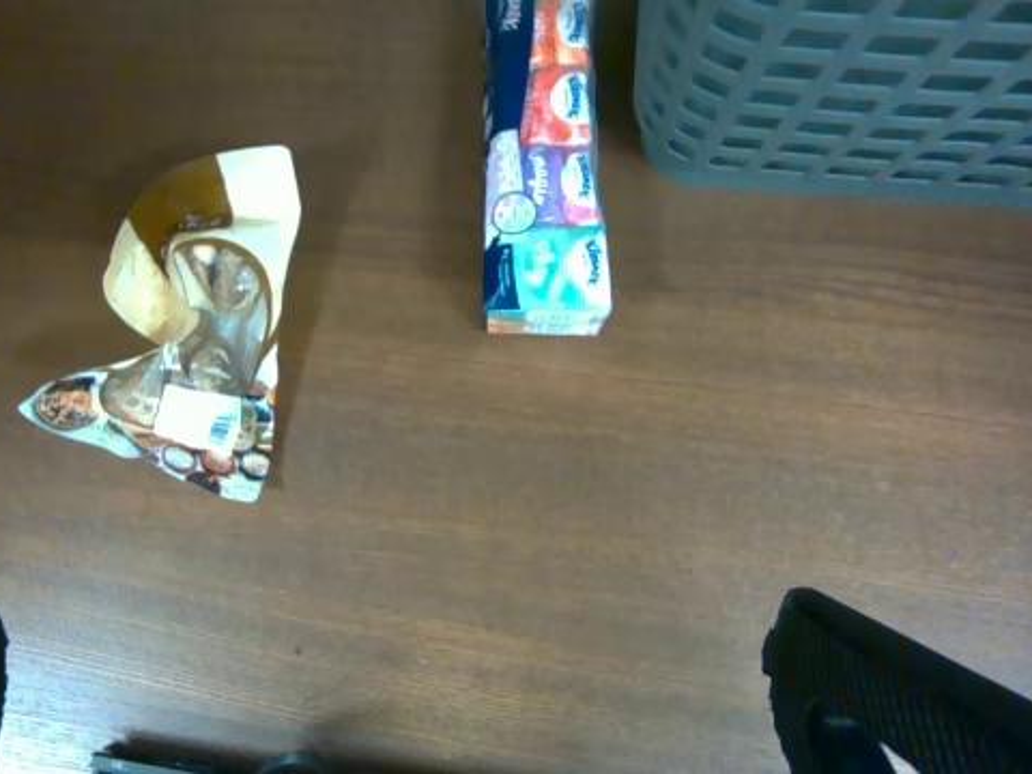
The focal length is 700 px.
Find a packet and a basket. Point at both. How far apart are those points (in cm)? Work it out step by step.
Packet: pixel (170, 407), depth ≈ 41.6 cm
Basket: pixel (925, 99), depth ≈ 33.6 cm
Difference in the image plane ≈ 42.3 cm
Depth difference = 41.6 − 33.6 = 8.0 cm
Distance = √(difference in the image plane² + depth difference²) = √(42.3² + 8.0²) = 43.0 cm
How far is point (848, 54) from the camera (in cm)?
30.9
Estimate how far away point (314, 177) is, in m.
0.49
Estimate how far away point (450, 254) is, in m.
0.47
